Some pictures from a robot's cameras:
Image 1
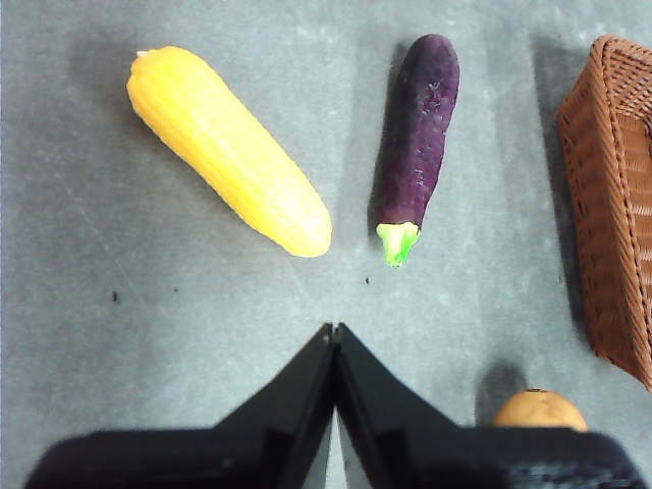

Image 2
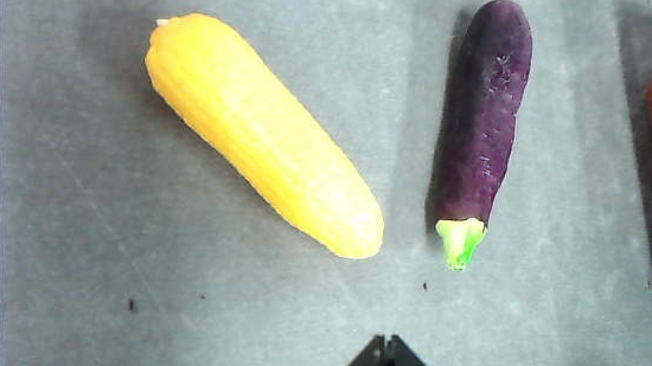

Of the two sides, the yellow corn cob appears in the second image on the left.
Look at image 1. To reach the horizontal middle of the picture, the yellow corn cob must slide right.
